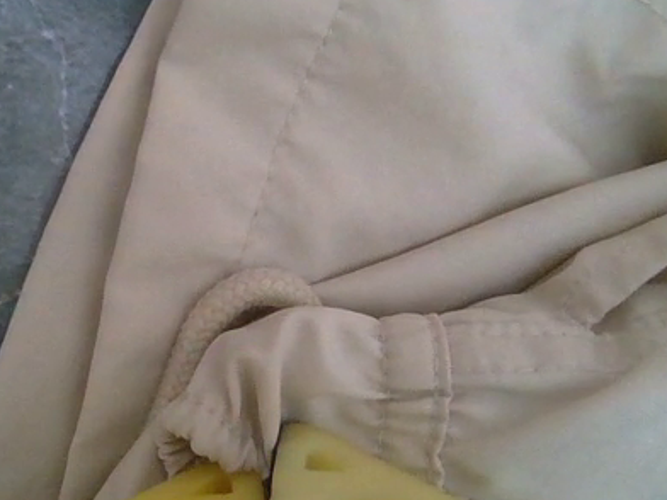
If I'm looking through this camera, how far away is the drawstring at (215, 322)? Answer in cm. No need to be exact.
Approximately 9cm.

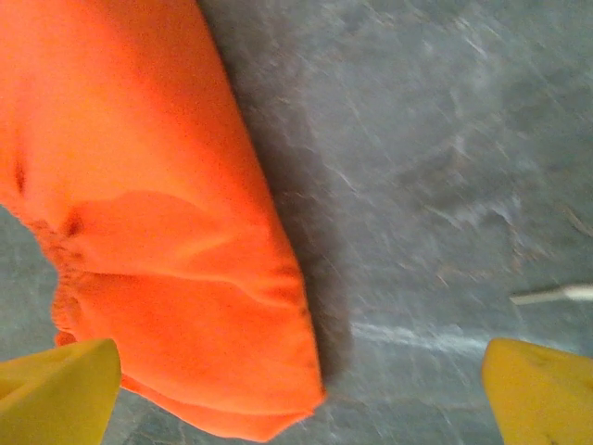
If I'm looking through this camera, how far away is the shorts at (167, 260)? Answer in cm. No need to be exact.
Approximately 20cm.

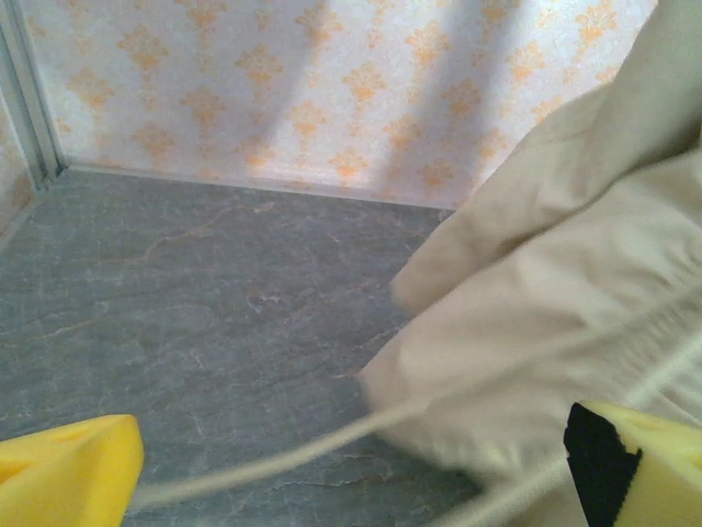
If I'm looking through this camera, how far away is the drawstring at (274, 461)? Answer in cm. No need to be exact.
Approximately 35cm.

